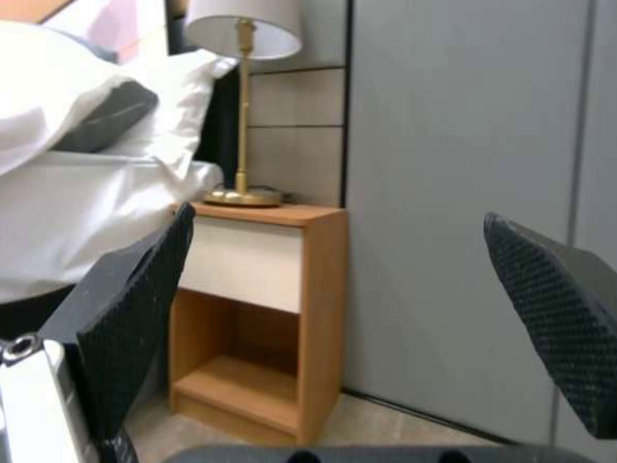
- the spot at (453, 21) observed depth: 82 centimetres.
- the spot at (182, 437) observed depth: 81 centimetres.
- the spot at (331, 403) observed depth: 92 centimetres.
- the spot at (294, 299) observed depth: 71 centimetres.
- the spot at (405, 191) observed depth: 90 centimetres.
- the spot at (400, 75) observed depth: 88 centimetres.
